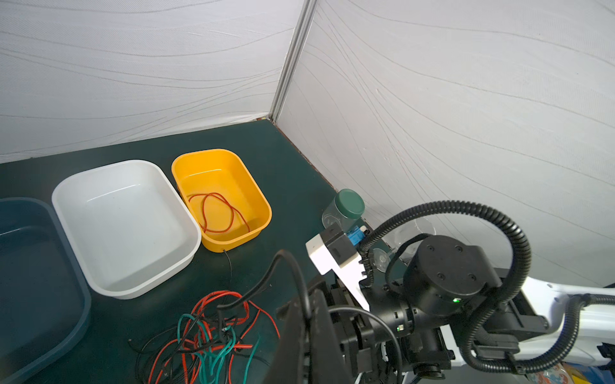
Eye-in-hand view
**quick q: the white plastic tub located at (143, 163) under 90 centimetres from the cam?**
yes

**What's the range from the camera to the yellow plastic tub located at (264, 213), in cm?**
52.6 centimetres

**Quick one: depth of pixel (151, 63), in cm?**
48.9 centimetres

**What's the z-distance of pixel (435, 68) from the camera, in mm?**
514 millimetres

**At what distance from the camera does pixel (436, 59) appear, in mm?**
509 millimetres

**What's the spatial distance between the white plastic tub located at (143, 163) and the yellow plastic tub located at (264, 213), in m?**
0.275 metres

